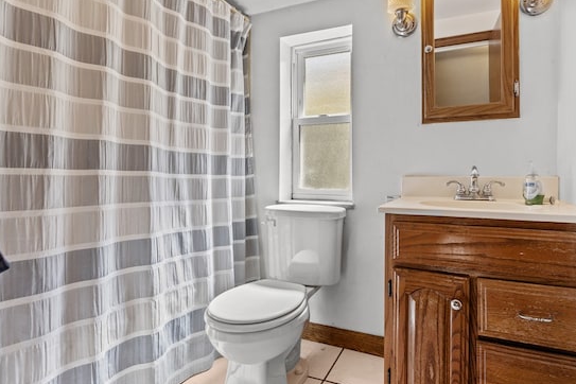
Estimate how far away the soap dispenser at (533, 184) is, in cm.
123.2
